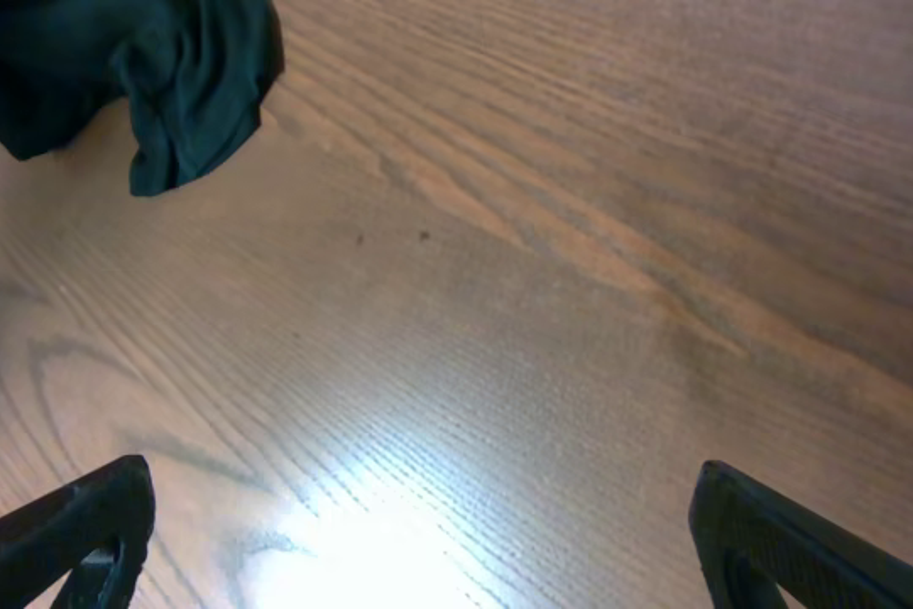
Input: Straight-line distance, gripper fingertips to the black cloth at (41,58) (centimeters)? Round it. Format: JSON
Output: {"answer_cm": 42}
